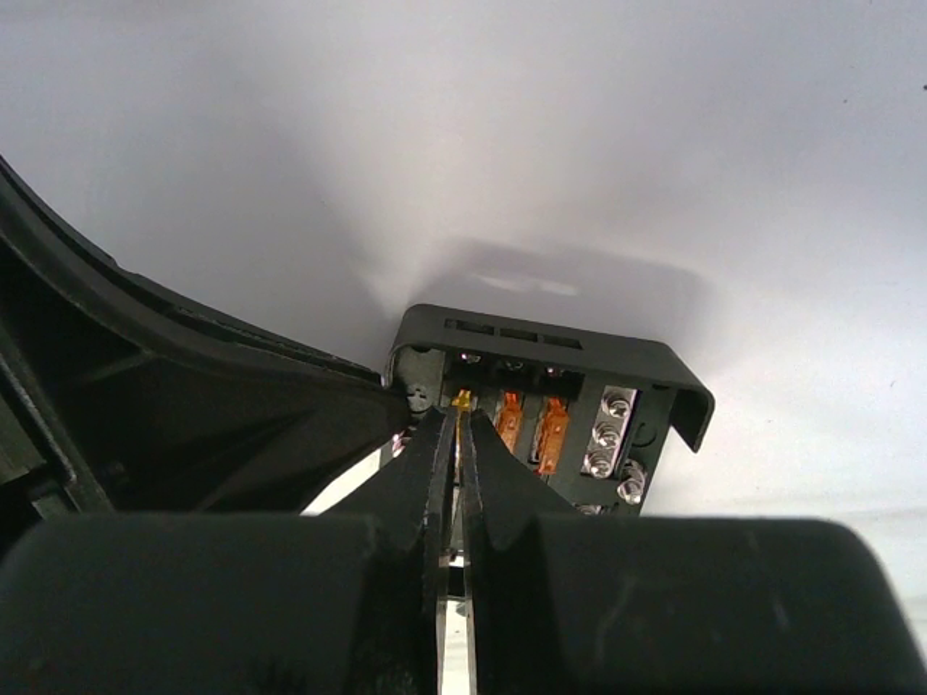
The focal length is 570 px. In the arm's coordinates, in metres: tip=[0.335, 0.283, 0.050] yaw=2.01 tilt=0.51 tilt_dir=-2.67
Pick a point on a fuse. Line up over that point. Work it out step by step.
Fuse: at (510, 416)
Where the gripper would land: (447, 405)
Gap right in the picture ≈ 0.017 m
Gap up in the picture ≈ -0.001 m
Picture right, in the arm's axes = (cos(yaw), sin(yaw)) = (cos(2.01), sin(2.01)) = (-0.425, 0.905)
Picture up, in the arm's axes = (-sin(yaw), cos(yaw)) = (-0.905, -0.425)
Move = gap right × picture right + gap up × picture up = 0.017 × (-0.425, 0.905) + (-0.001) × (-0.905, -0.425) = (-0.006, 0.016) m
New position = tip + move = (0.335, 0.283) + (-0.006, 0.016) = (0.329, 0.299) m
Distance to move = √((-0.006)² + 0.016²) = 0.017 m
Lined up already (within 0.02 m)? 0.017 < 0.02, so yes
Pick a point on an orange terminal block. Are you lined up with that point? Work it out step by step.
Orange terminal block: at (555, 420)
Where the gripper would land: (447, 405)
Gap right in the picture ≈ 0.030 m
Gap up in the picture ≈ -0.003 m
Picture right, in the arm's axes = (cos(yaw), sin(yaw)) = (cos(2.01), sin(2.01)) = (-0.425, 0.905)
Picture up, in the arm's axes = (-sin(yaw), cos(yaw)) = (-0.905, -0.425)
Move = gap right × picture right + gap up × picture up = 0.030 × (-0.425, 0.905) + (-0.003) × (-0.905, -0.425) = (-0.010, 0.028) m
New position = tip + move = (0.335, 0.283) + (-0.010, 0.028) = (0.325, 0.311) m
Distance to move = √((-0.010)² + 0.028²) = 0.030 m
Lined up (within 0.02 m)? 0.030 ≥ 0.02, so no
